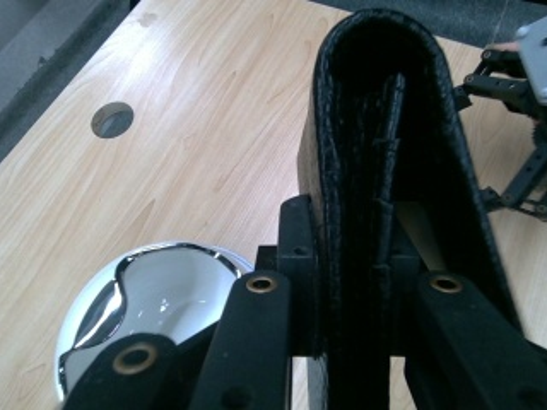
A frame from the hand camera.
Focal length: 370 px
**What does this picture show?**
A robot gripper holds a black, folded, leather-like item above a light wooden table, with a shiny white and silver round object nearby and part of another robotic arm at the right.

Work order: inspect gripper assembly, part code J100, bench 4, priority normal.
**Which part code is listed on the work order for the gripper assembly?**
The part code listed is J100.

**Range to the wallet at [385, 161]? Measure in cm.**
8.0

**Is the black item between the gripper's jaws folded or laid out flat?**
It is folded over.

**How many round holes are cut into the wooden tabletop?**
One hole

